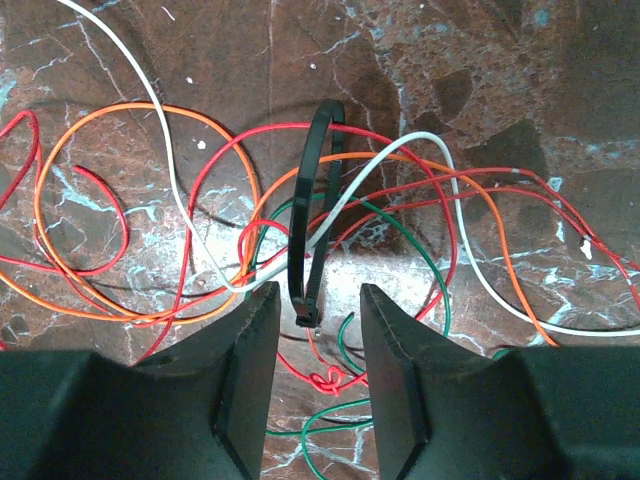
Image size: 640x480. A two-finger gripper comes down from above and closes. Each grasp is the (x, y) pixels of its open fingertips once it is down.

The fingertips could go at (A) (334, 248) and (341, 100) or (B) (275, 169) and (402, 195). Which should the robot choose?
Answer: B

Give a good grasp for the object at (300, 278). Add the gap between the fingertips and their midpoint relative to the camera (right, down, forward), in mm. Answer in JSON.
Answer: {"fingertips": [[292, 195], [549, 251]], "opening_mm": 90, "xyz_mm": [33, -7, 135]}

